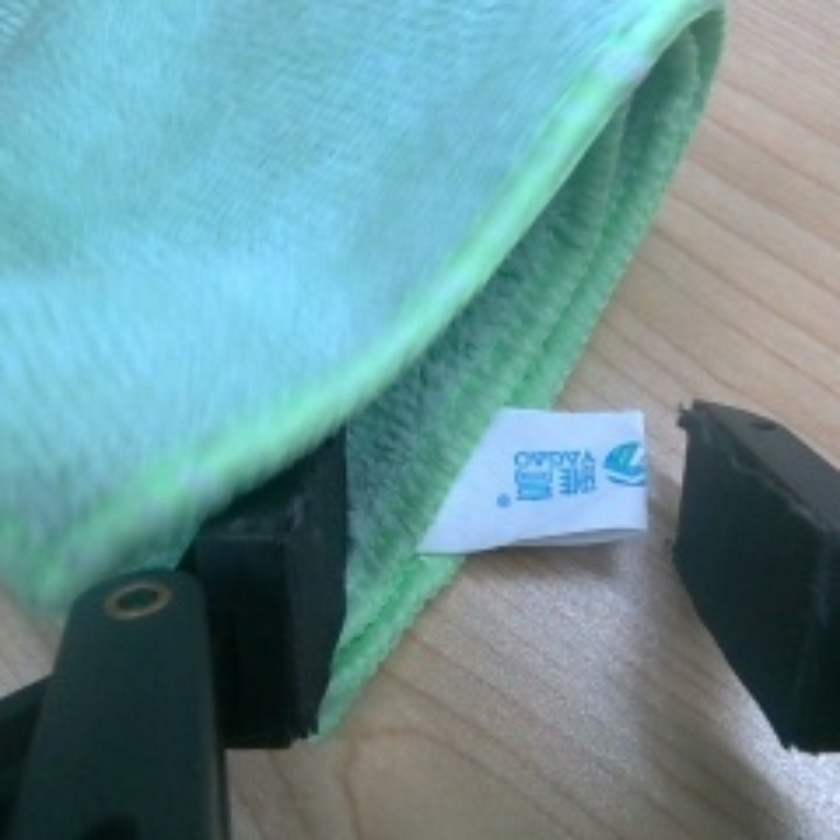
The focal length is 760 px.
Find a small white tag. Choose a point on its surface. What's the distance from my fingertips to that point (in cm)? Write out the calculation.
Where the fingertips would meet: pixel (510, 463), depth: about 11.2 cm
Small white tag: pixel (551, 481), depth: about 9.8 cm
Forward = object depth - fingertip depth = 9.8 - 11.2 = -1.4 cm
Right of the fingertips: about 0.4 cm
Down from the fingertips: about 0.1 cm
Distance = sqrt(forward^2 + right^2 + down^2) = sqrt((-1.4)^2 + 0.4^2 + 0.1^2) = 1.5 cm
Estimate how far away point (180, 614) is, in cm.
6.1
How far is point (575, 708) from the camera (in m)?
0.101
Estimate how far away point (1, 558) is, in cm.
6.9
